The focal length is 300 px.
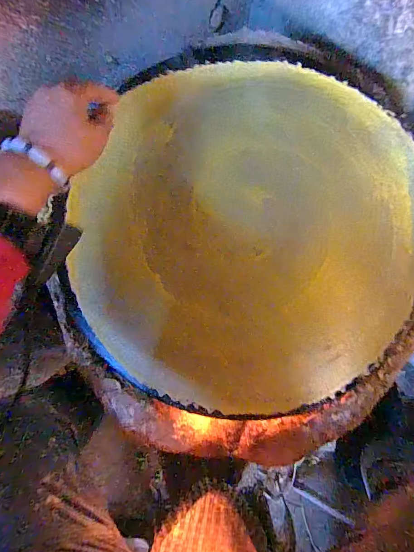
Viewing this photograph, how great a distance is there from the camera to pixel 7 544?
0.347 metres

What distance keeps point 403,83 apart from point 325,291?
555 mm

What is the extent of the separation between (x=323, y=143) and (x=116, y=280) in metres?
0.380

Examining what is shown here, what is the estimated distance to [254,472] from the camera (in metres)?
0.778

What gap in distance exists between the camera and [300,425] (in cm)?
45.4

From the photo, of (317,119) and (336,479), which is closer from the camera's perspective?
(317,119)

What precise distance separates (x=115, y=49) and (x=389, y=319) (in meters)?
0.790

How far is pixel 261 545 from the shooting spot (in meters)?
0.478

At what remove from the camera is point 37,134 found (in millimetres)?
691

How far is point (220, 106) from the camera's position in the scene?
44.6 centimetres

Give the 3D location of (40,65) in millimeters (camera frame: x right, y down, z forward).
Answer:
(-338, -433, 609)

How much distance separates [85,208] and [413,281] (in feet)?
1.611

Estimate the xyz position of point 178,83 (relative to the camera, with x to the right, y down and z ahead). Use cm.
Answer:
(-4.1, -29.4, 44.1)

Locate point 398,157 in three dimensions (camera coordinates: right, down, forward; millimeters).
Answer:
(300, -186, 435)

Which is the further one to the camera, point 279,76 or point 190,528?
point 190,528

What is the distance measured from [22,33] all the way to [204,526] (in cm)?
93.6

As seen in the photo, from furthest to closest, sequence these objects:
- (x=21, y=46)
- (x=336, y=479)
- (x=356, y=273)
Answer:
(x=336, y=479) → (x=21, y=46) → (x=356, y=273)

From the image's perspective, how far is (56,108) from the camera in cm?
68.1

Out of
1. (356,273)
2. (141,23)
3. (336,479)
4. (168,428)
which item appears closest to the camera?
(356,273)

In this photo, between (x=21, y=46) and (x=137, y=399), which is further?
(x=21, y=46)

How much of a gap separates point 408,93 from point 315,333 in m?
0.605

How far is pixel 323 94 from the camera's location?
443 mm

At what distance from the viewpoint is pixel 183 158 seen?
0.443 m
